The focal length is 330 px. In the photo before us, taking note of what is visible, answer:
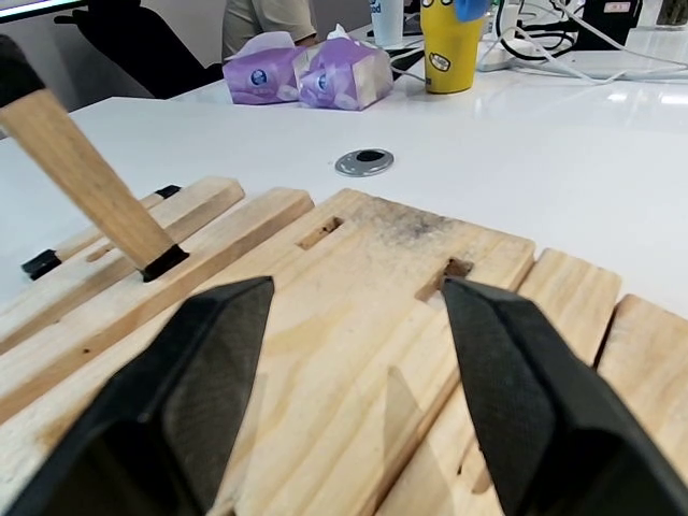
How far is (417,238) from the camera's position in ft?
0.61

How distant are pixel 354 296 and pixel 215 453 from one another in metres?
0.10

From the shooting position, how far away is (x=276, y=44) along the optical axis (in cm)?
53.7

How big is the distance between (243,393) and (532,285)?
5.35 inches

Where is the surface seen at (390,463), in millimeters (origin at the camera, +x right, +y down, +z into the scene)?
(13, 59, 102)

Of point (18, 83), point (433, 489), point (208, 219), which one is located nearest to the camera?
point (433, 489)

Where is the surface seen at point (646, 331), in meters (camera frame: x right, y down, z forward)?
(0.119, 0.023, 0.129)

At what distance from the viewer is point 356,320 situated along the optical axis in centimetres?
14.7

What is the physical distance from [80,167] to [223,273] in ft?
0.28

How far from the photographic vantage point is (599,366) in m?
0.12

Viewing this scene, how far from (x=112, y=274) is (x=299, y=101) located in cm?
45.1

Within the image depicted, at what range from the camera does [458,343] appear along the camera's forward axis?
0.296 feet

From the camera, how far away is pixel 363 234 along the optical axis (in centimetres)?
19.5

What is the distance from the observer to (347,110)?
47.2 cm

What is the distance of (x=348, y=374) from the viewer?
0.418ft

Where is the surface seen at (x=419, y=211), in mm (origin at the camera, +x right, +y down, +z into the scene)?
(45, -40, 204)

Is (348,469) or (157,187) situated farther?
(157,187)

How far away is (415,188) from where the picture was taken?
28.0 centimetres

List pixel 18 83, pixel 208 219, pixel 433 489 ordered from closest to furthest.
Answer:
pixel 433 489, pixel 18 83, pixel 208 219

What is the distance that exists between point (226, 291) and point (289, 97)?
556 millimetres

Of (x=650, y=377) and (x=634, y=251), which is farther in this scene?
(x=634, y=251)

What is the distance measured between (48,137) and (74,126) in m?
0.01
